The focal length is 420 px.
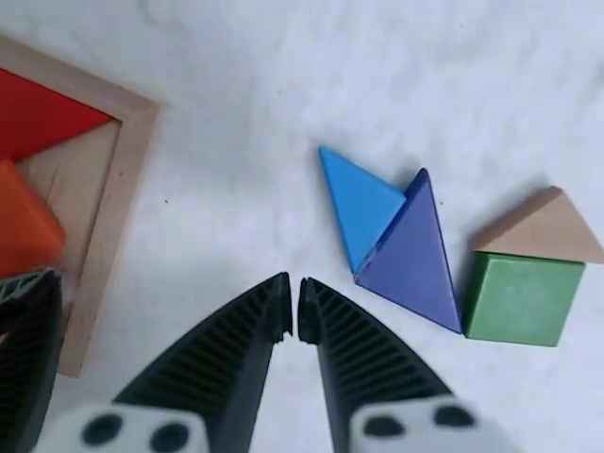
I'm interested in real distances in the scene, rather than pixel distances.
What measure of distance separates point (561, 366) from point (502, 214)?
2.81 inches

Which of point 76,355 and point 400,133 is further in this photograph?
point 76,355

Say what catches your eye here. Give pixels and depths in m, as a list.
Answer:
- light blue triangle (363, 207): 0.142 m

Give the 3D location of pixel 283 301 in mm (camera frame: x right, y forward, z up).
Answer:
(-8, 120, -21)

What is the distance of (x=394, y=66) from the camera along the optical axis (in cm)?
13.6

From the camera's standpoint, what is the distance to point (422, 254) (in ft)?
0.483

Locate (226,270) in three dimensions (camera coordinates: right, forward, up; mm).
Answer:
(-33, 163, -17)

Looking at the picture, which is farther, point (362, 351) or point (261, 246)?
point (261, 246)

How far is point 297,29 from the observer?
133mm

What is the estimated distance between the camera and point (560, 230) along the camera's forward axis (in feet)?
0.473

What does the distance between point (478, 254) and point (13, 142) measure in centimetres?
16.5

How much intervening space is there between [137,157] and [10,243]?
55mm

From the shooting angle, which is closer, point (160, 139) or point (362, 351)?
point (362, 351)

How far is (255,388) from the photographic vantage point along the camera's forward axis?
10.3cm

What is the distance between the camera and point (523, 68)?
13.5cm

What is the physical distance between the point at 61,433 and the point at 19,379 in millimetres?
72

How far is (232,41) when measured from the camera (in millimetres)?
135

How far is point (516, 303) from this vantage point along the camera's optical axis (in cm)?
15.3
